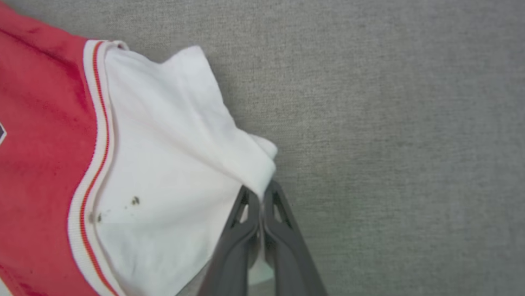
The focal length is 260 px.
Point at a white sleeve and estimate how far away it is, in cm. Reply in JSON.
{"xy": [186, 157], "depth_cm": 12.5}
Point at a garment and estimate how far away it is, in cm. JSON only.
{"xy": [17, 102], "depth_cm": 16.2}
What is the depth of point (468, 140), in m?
0.14
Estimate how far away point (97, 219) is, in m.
0.13
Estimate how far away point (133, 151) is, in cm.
13.3
